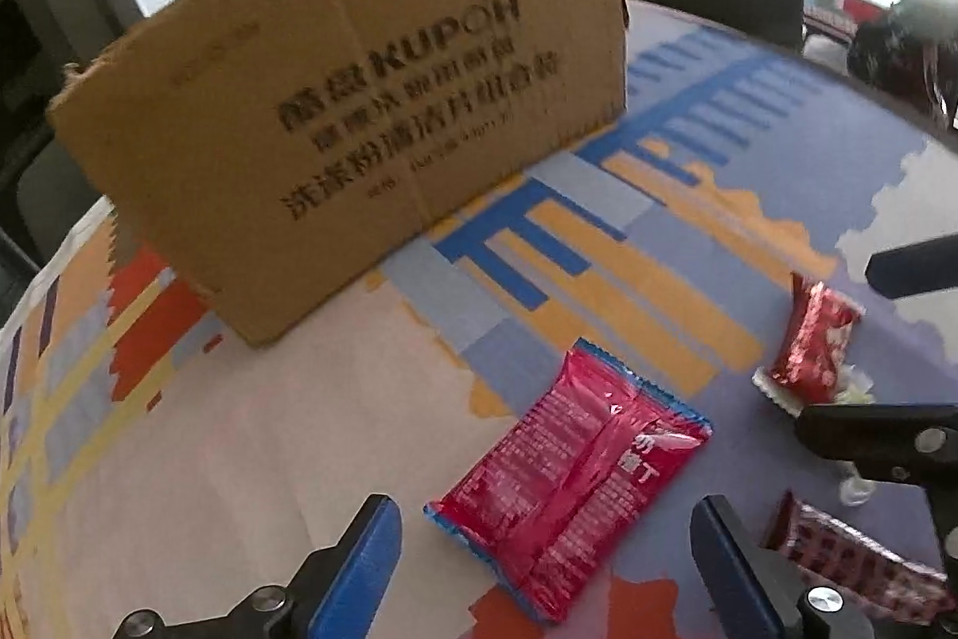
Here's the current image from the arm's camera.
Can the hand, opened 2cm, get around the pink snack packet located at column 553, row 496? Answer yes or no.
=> No
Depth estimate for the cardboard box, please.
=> 14.2cm
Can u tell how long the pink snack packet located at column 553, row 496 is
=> 7.7cm
